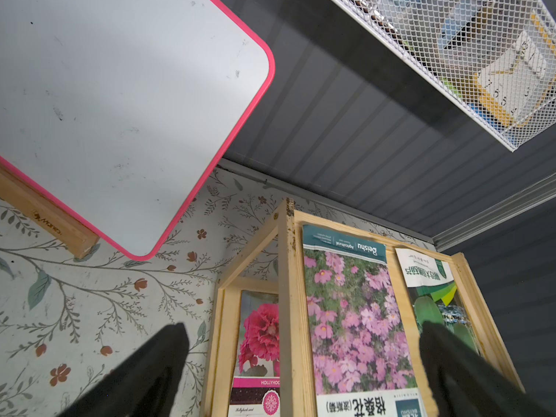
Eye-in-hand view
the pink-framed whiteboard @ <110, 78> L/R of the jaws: left
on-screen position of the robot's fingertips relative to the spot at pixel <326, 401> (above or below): above
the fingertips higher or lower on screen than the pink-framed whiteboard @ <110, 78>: lower
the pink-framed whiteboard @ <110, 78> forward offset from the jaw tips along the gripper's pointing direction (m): 0.216
